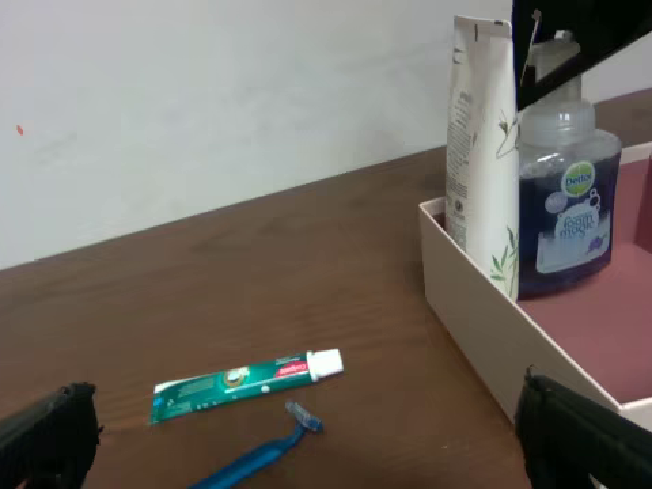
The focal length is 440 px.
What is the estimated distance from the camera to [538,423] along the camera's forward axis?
0.292 ft

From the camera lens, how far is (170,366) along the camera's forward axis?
0.359 metres

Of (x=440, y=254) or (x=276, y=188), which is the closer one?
(x=440, y=254)

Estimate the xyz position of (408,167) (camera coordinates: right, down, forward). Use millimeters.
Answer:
(111, -105, 614)

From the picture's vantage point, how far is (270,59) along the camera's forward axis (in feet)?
1.755

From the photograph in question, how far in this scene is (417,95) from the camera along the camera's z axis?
24.02 inches

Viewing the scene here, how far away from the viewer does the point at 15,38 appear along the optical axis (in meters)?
0.454

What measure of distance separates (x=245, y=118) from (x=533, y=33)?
38.1cm

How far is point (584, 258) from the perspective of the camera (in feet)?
1.055

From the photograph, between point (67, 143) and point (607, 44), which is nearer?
point (607, 44)

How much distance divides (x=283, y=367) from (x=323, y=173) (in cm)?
36.3

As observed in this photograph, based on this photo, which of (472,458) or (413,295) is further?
(413,295)

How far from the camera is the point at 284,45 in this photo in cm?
53.2

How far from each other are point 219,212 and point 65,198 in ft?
0.645

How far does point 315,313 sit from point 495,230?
0.173m

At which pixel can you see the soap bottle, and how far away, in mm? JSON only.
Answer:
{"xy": [564, 204], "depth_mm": 295}

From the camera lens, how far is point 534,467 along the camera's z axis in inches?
3.55

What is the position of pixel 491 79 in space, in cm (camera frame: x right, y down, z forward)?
(8.4, -8.4, 23.0)
